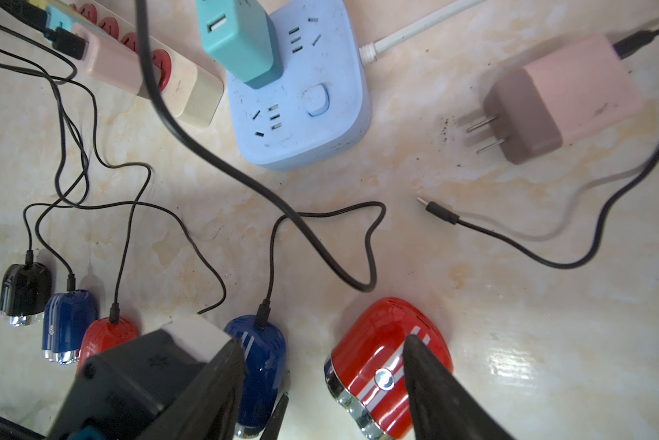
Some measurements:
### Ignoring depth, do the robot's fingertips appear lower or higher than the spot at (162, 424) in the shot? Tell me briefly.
In the shot, the robot's fingertips appear higher than the spot at (162, 424).

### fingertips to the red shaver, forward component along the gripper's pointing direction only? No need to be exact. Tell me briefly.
Approx. 3 centimeters.

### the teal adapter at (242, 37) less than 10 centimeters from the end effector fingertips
Nope.

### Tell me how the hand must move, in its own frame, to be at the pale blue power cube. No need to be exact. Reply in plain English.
1 centimeter to the left, 8 centimeters up and 11 centimeters forward in the hand's frame.

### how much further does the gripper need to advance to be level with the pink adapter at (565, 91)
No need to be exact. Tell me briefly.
The pink adapter at (565, 91) is 6 centimeters ahead.

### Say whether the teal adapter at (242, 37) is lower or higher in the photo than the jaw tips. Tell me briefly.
The teal adapter at (242, 37) is higher in the photo.

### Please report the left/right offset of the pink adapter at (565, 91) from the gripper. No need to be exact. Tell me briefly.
That's 11 centimeters to the right.

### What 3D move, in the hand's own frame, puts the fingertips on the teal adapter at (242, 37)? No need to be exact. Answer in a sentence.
Shift 4 centimeters to the left, 11 centimeters up and 9 centimeters forward.

